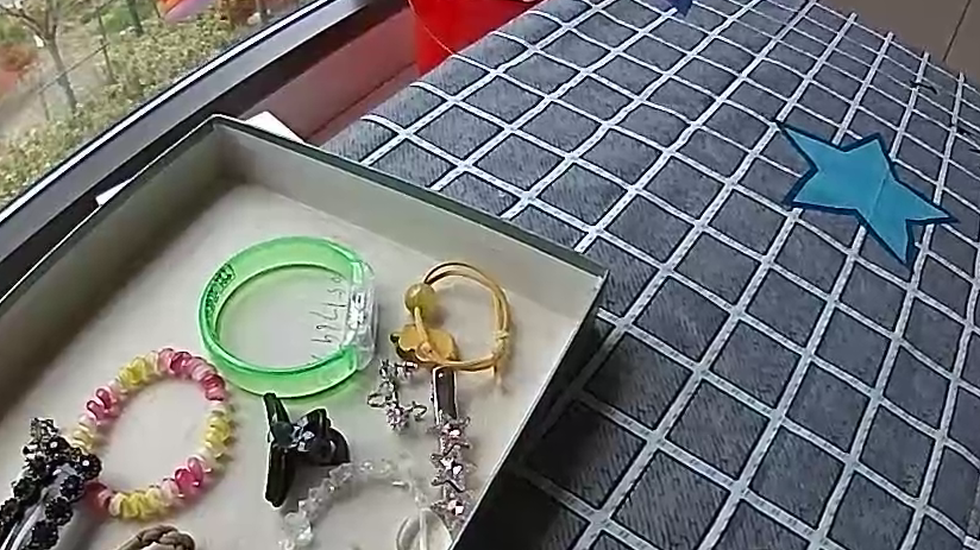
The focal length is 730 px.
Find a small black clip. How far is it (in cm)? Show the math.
Location: (307, 440)
Edge pixels: (269, 450), (349, 448)
Span in pixels = √((349 − 269)² + (450 − 448)²) = 80 px
Actual span ≈ 2.9 cm
Distance from the camera = focal length × actual span / span in pixels = 730 × 2.9 / 80 = 26.5 cm
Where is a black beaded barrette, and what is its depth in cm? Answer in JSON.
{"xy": [56, 472], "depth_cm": 24.1}
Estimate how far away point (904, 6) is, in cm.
108.9
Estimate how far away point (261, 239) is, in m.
0.330
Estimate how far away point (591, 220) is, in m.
0.348
